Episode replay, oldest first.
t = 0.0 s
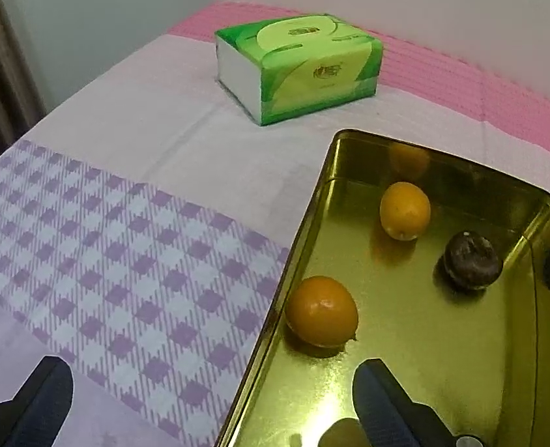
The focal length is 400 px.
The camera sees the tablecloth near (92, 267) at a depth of 27 centimeters.
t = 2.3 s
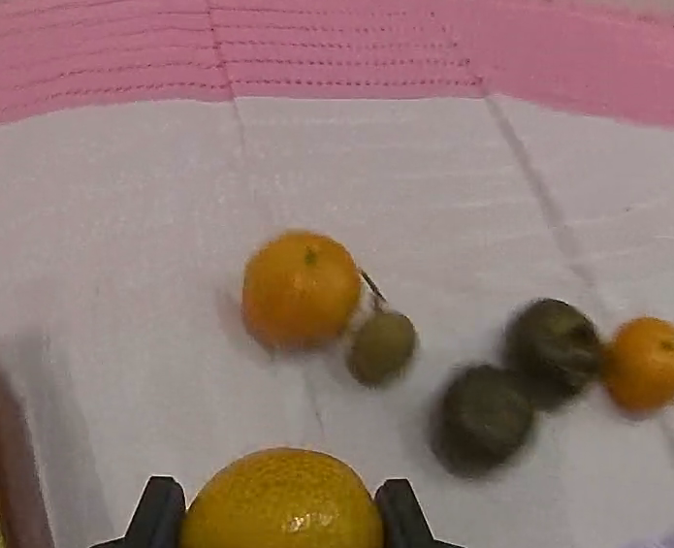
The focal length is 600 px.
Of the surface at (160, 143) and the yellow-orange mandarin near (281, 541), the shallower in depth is the yellow-orange mandarin near (281, 541).
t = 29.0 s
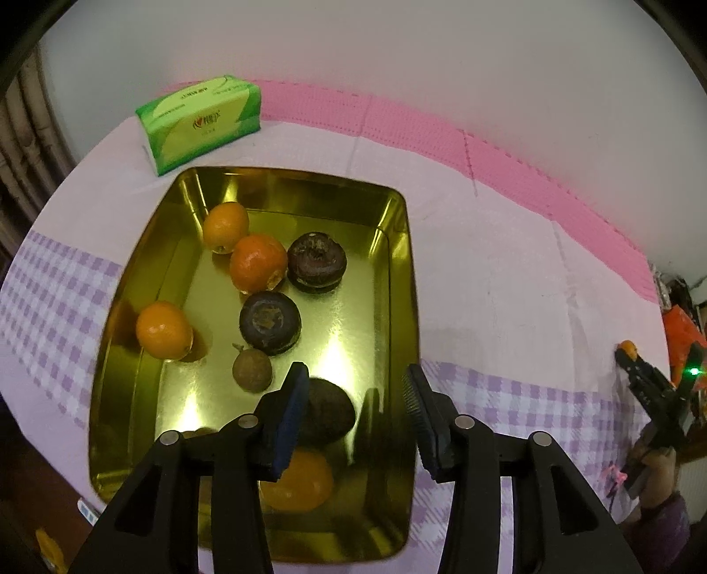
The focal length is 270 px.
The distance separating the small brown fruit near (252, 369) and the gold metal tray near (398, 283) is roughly 12 centimeters.
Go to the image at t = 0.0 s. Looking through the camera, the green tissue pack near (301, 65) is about 35 centimeters away.
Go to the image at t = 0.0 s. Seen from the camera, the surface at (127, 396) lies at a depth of 21 centimeters.
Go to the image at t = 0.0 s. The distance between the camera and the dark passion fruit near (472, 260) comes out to 26 centimeters.
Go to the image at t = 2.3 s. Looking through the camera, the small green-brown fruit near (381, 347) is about 22 centimeters away.
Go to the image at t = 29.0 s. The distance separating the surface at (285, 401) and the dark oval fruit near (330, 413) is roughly 7 centimeters.
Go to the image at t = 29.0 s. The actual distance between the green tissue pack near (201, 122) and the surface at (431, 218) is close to 28 centimeters.
